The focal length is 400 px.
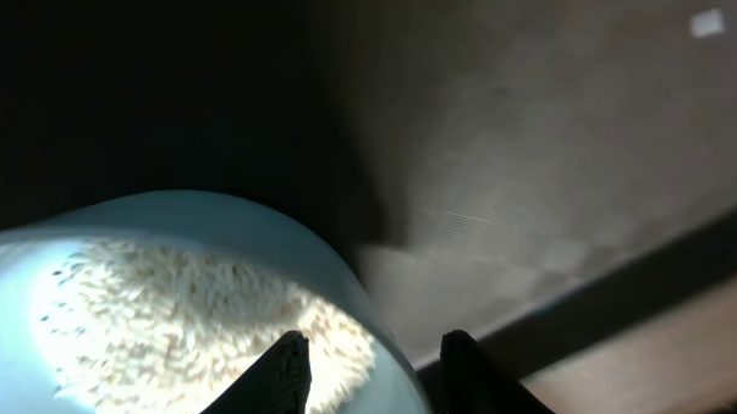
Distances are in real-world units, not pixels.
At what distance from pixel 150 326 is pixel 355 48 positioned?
3.58 inches

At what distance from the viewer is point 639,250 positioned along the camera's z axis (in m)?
0.126

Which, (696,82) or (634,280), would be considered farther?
(634,280)

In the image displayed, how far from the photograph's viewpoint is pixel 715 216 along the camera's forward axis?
0.123 metres

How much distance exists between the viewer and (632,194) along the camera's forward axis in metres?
0.117

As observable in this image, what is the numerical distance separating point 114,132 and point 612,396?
195 mm

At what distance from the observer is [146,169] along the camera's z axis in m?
0.101

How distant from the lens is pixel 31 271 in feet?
0.327

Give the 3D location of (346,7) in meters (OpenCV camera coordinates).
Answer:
(-0.005, -0.045, 0.090)

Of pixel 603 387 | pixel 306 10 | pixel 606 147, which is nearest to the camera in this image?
pixel 306 10

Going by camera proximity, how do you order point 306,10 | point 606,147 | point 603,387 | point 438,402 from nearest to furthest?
point 306,10
point 606,147
point 438,402
point 603,387

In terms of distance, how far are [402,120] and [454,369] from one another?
6.0 centimetres

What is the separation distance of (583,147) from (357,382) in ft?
0.307

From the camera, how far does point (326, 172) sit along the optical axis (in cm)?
10.5

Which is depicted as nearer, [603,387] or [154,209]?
[154,209]

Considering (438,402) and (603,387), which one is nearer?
(438,402)

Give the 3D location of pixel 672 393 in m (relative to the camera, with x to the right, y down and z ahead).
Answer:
(0.125, 0.077, 0.160)

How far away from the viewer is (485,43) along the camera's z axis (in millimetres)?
96

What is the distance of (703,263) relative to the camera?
122 millimetres

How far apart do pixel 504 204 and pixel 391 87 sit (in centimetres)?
4.7

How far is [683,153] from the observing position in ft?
0.371

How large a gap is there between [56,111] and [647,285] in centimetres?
17.2

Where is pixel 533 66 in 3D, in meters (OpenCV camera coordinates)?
(0.041, -0.035, 0.099)
